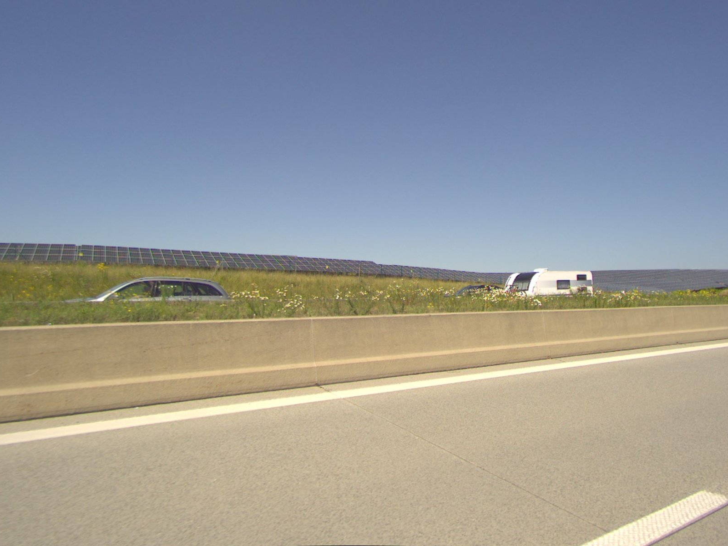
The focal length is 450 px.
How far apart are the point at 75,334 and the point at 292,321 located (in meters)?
2.57

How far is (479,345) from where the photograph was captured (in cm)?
800

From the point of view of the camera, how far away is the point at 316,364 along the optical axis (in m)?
6.26

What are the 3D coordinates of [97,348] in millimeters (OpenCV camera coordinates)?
(-2977, 808, 4934)

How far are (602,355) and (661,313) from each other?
3.87m

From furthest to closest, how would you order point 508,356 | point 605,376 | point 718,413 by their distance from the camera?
point 508,356 > point 605,376 > point 718,413

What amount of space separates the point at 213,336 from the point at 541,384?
14.8 ft

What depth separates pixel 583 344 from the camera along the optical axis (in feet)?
31.2

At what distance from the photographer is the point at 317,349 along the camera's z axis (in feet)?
20.7

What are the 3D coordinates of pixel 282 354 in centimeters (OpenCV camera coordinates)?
(-112, 107, 610)

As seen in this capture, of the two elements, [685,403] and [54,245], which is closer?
[685,403]

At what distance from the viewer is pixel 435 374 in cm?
682

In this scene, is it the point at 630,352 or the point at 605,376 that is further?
the point at 630,352

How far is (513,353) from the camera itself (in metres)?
8.31

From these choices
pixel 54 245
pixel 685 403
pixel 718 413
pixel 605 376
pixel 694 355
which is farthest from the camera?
pixel 54 245

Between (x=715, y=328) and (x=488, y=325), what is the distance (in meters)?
8.91

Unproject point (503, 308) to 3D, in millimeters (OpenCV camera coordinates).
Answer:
(2608, 645, 8462)

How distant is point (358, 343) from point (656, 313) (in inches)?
343

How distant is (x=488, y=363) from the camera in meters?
7.72

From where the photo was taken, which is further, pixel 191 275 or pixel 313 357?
pixel 191 275

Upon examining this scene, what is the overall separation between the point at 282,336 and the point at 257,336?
36cm

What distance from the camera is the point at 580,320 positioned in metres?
9.64

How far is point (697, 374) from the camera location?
7.26 meters
